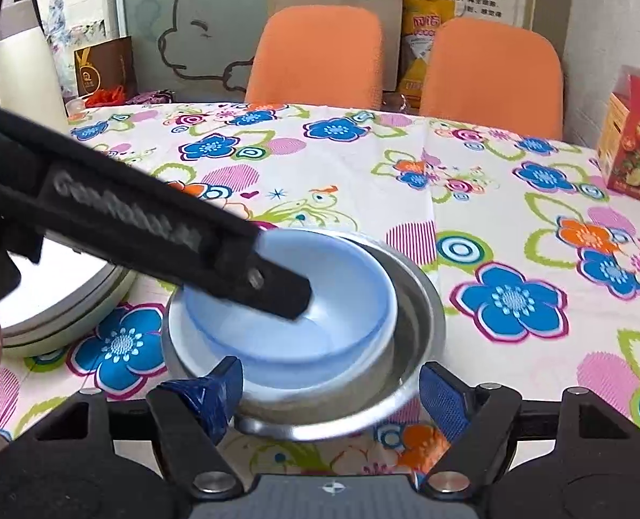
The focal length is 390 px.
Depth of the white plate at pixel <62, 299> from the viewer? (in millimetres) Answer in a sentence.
The depth of the white plate at pixel <62, 299> is 206 mm.
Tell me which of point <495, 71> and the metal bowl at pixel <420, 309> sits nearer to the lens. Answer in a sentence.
Of point <495, 71> and the metal bowl at pixel <420, 309>, the camera is closer to the metal bowl at pixel <420, 309>.
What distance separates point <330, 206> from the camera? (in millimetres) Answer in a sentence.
From the lens, point <330, 206> is about 368 mm away.
